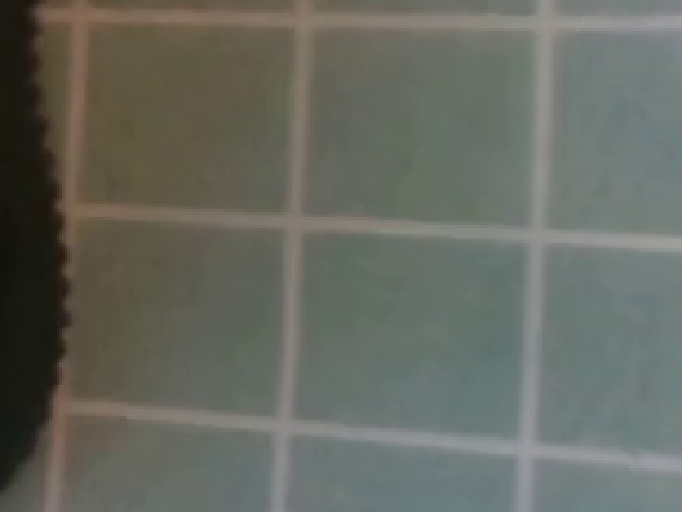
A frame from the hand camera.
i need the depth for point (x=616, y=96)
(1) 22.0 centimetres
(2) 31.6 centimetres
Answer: (2)
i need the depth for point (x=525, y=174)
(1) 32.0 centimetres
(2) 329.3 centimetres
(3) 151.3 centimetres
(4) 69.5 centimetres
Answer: (1)
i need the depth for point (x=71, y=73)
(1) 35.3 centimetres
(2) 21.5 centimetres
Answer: (1)
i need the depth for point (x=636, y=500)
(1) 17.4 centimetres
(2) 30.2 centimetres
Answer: (2)
